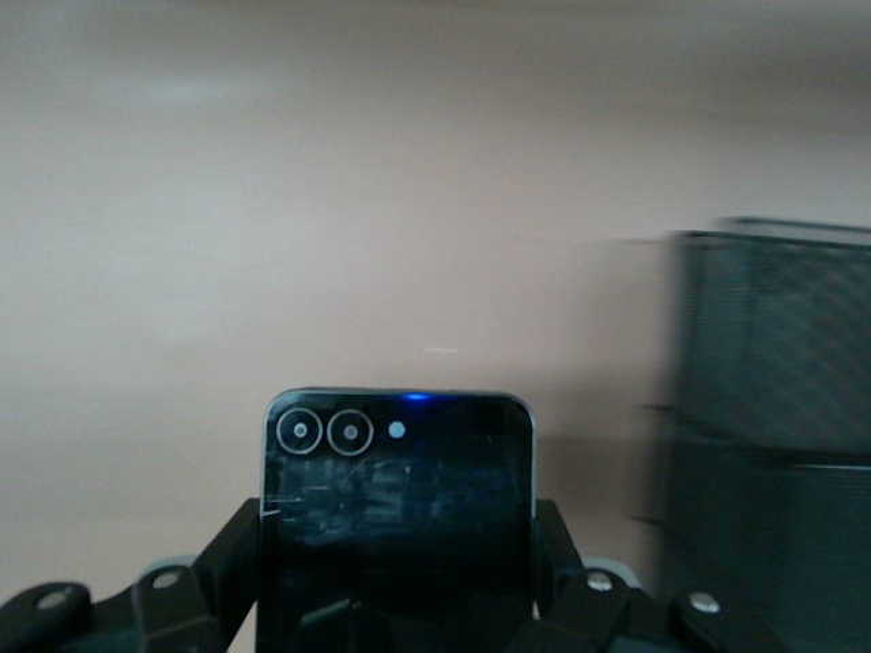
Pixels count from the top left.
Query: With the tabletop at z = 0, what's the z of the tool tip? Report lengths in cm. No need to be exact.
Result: 23 centimetres
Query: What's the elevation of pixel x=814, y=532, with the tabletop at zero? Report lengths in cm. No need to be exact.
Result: 13 centimetres
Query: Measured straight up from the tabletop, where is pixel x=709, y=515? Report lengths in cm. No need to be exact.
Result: 7 centimetres
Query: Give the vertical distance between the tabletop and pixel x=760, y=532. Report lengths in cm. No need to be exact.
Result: 11 centimetres
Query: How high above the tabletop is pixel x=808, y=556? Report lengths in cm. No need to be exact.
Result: 13 centimetres
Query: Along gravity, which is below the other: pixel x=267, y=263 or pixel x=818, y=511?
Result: pixel x=267, y=263
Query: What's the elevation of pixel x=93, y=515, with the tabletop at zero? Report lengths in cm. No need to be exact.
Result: 0 centimetres
